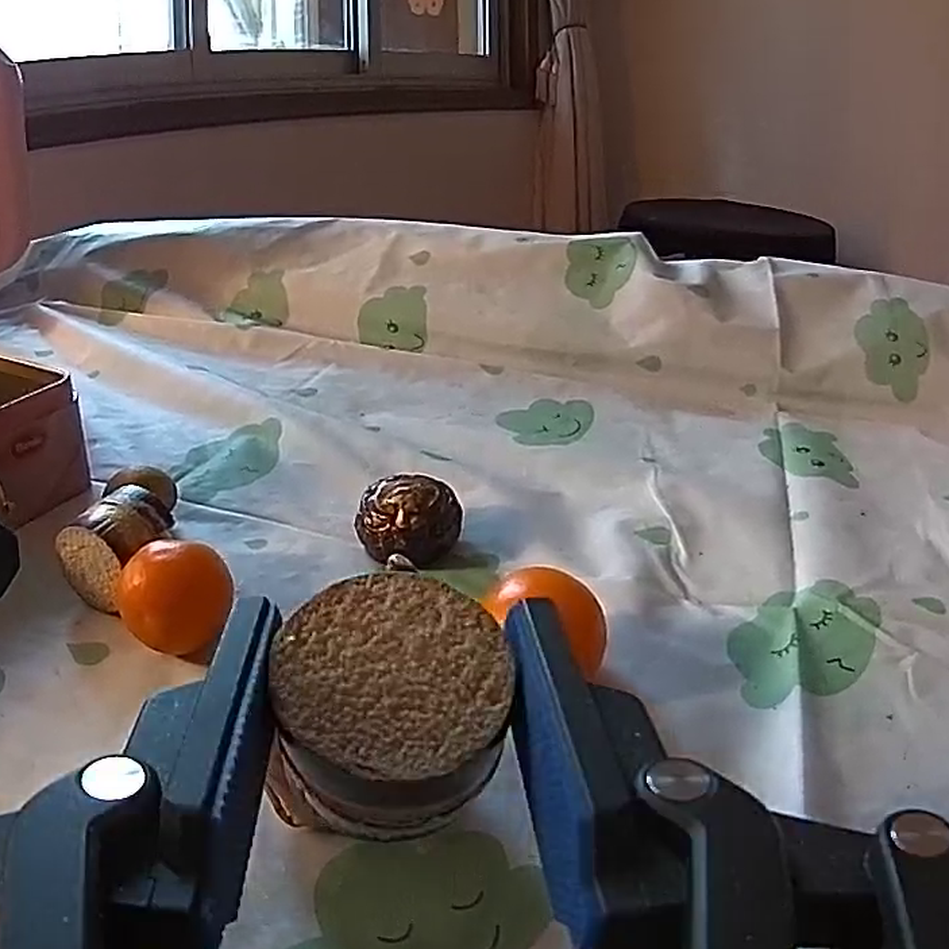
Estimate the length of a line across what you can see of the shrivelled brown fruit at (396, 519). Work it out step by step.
Real size ≈ 3.6 cm
Endpoints: (355, 519), (462, 519)
Apparent size = 462 − 355 = 107 px
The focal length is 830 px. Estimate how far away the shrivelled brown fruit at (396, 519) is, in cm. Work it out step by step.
Depth = focal length × real size ÷ apparent size = 830 × 3.6 ÷ 107 = 27.9 cm
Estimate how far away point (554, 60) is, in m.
2.265
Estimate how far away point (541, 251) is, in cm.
48.4
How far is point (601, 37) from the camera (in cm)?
237.5
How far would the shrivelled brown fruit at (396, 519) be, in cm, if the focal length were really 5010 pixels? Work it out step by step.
Depth = focal length × real size ÷ apparent size = 5010 × 3.6 ÷ 107 = 168.6 cm
